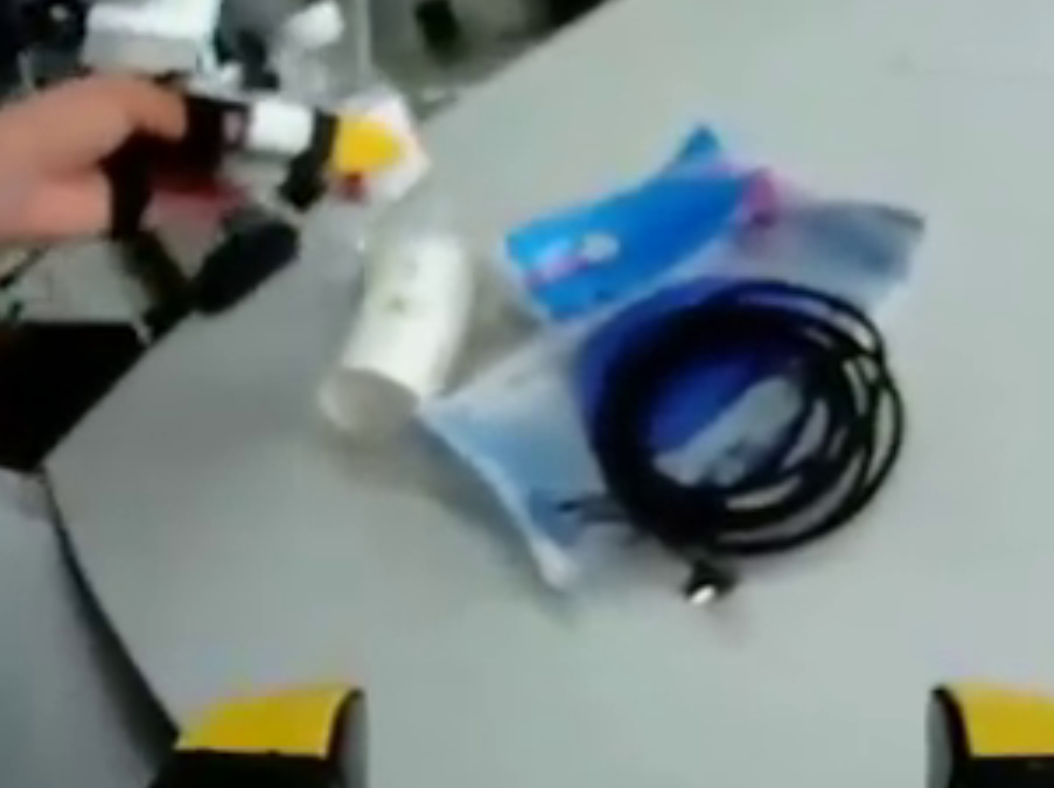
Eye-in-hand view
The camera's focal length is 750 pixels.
(1) Would it be a mistake to describe the white tube as being to the right of the packets near <642, 243> in this photo?
Solution: yes
(2) After rotating the frame by 180°, which direction from the white tube, left or right, would you look to find the packets near <642, 243>?
Solution: left
